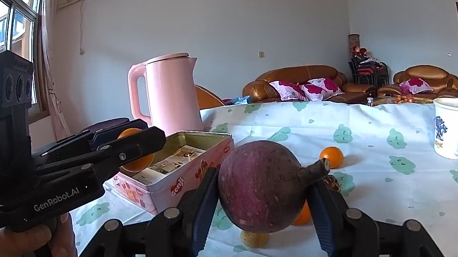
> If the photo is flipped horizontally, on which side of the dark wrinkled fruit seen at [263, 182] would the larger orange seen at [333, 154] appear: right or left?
left
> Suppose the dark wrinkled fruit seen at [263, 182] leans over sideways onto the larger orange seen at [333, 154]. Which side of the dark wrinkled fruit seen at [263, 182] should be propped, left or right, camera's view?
right
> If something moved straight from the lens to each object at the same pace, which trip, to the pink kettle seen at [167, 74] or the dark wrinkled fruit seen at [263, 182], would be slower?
the pink kettle
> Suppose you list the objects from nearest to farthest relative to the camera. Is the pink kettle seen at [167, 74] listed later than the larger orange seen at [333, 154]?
yes
